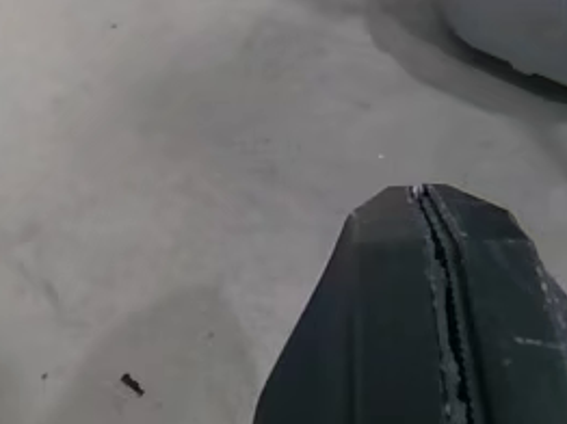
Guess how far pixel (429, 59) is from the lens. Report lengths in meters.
0.200 m.
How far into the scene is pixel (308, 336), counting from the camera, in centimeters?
7.7 cm.
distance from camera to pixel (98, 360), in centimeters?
14.2 cm.
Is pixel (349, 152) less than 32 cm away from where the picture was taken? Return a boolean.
True
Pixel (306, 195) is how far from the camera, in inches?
6.6 in.
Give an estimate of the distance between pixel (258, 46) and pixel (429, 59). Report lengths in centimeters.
4.2 cm.
